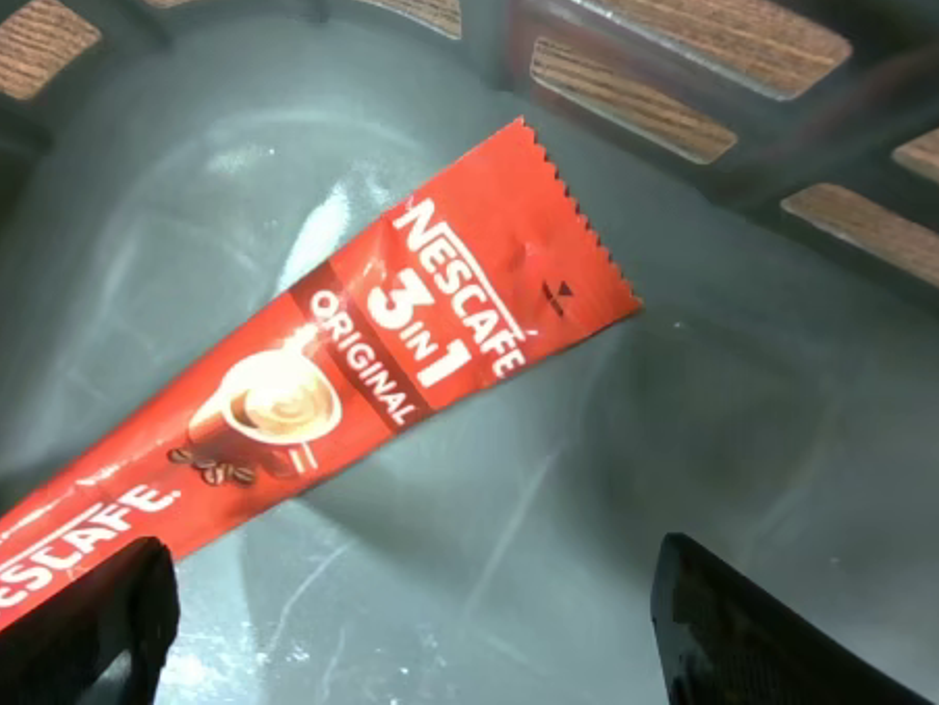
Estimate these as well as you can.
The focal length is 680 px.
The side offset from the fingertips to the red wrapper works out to 0.5 inches right.
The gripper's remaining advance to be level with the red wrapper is 1.6 inches.
